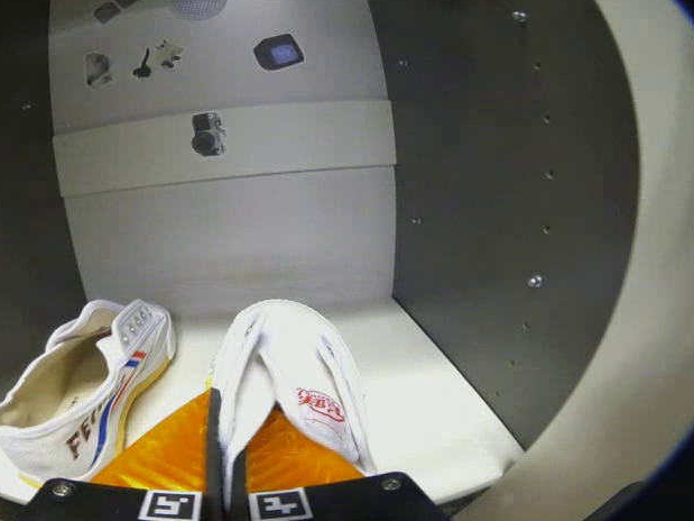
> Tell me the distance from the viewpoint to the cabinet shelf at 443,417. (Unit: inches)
8.6 inches or so.
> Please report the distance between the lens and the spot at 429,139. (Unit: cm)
Looks like 29.0 centimetres.
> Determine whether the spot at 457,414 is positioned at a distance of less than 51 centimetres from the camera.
yes
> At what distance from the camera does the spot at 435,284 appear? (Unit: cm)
That's 31.7 centimetres.
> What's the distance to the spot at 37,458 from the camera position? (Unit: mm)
100 millimetres.
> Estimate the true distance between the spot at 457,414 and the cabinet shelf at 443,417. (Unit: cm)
That's roughly 1.1 centimetres.
